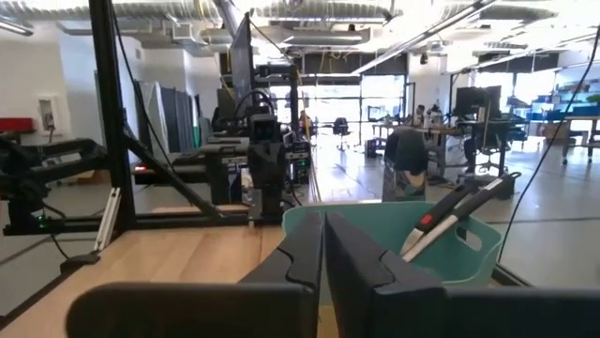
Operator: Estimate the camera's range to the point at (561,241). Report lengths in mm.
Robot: 2358 millimetres
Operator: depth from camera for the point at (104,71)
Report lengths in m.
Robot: 0.650 metres
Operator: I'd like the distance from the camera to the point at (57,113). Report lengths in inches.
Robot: 153.4 inches
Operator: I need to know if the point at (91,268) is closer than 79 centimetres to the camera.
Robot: yes
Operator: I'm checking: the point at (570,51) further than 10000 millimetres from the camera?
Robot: no
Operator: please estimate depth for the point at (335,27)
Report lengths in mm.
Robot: 4840 millimetres
